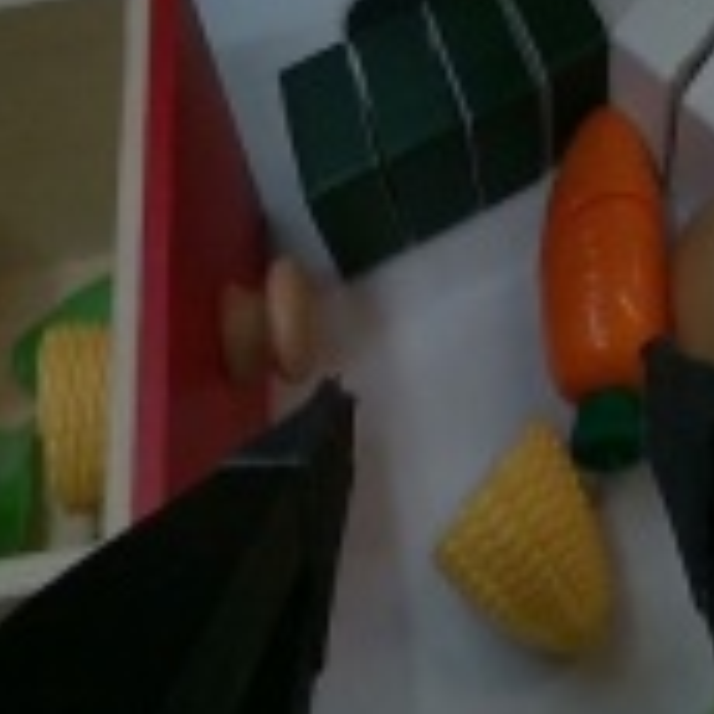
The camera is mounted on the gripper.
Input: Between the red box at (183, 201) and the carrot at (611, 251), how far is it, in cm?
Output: Approx. 10.1 centimeters
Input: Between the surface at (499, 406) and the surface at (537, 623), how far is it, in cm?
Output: Approx. 5.6 centimeters
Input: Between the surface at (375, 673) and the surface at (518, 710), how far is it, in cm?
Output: Approx. 3.6 centimeters
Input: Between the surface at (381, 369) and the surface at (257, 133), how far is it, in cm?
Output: Approx. 7.8 centimeters
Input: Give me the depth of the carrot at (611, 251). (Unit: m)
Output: Approx. 0.233 meters
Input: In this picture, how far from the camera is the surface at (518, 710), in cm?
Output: Approx. 23.9 centimeters
